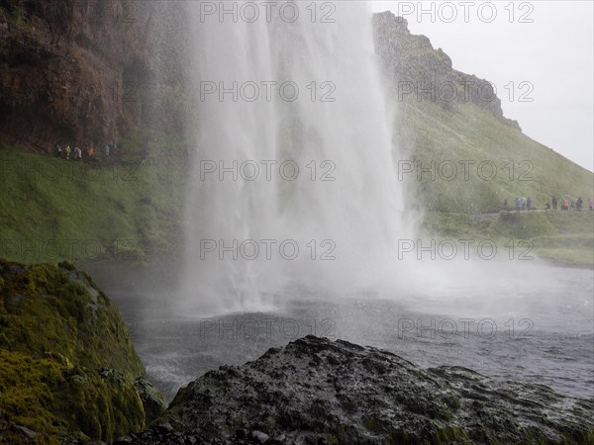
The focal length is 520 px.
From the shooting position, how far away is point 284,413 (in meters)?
6.61

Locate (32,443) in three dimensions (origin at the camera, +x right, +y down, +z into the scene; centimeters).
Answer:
(-258, 216, 507)

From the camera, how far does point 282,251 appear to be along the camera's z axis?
123 feet

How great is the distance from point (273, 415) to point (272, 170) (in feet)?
92.1

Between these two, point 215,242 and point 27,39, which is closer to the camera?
point 215,242

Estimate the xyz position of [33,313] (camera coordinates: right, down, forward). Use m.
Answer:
(-4.51, 1.57, 8.89)

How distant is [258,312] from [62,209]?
2180 cm

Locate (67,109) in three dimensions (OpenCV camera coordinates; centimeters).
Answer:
(-1891, -935, 4288)

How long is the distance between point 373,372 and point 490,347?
33.6ft

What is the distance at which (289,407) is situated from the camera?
6723mm

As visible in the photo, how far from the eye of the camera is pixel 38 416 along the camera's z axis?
221 inches

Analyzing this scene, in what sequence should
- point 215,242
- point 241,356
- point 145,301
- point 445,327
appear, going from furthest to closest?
point 215,242, point 145,301, point 445,327, point 241,356

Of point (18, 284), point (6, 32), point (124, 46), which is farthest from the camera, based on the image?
point (124, 46)

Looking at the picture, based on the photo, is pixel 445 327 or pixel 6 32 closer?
pixel 445 327

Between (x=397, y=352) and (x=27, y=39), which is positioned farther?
(x=27, y=39)

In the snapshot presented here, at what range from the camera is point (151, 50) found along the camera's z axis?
183ft

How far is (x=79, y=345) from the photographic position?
30.7 feet

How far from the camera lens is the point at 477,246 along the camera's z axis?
1959 inches

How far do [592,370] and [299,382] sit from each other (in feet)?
36.9

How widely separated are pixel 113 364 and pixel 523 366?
11.1 meters

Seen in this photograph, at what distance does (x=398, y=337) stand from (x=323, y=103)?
28.4 m

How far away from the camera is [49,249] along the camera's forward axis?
3192 centimetres

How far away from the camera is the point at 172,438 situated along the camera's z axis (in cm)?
566
